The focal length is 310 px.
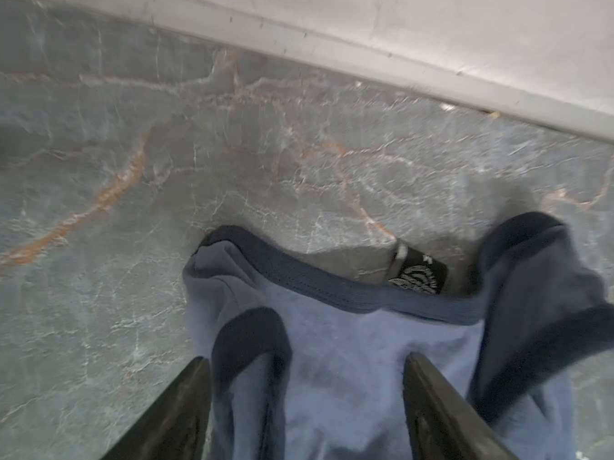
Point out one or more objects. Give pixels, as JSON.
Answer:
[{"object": "dark-trimmed shoulder strap", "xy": [251, 344]}]

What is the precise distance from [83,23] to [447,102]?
215 mm

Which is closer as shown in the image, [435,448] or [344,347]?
[435,448]

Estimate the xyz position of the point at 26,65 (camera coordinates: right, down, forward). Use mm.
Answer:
(-132, -73, 139)

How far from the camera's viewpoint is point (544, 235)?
0.193m

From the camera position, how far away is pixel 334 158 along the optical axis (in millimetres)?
179

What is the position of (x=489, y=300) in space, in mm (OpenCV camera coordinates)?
(114, 41, 193)

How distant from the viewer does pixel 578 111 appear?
236mm

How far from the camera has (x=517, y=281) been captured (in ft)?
0.626

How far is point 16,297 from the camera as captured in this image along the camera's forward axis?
0.448 ft

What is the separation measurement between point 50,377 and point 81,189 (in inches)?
3.12

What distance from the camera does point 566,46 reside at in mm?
181

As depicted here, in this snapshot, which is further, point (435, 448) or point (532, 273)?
point (532, 273)

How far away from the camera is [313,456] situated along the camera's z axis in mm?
167

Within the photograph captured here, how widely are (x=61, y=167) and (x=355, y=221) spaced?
15.0 centimetres

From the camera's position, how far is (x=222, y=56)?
16.3 cm

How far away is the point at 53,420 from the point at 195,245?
0.091 m

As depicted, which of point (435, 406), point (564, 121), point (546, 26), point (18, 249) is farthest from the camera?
point (564, 121)
